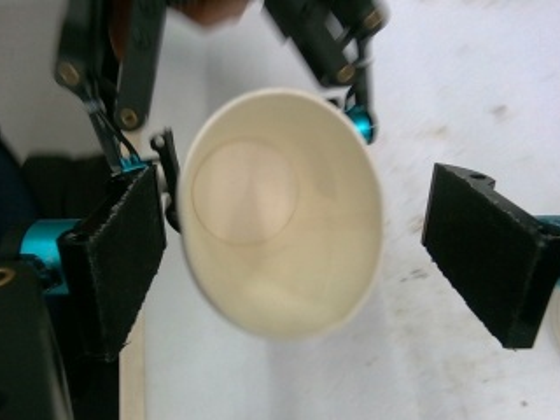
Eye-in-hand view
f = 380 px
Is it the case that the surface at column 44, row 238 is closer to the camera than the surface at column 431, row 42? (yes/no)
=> Yes.
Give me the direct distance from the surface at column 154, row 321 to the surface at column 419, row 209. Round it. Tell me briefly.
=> Somewhere around 17 cm.
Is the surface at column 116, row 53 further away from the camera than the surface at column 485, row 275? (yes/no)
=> Yes.
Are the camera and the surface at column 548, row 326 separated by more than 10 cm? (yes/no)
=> Yes.
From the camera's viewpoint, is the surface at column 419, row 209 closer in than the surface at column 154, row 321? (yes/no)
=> No.
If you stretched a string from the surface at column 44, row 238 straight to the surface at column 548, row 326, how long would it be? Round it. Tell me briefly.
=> roughly 26 cm
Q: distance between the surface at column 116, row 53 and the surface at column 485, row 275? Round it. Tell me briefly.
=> Roughly 13 cm.
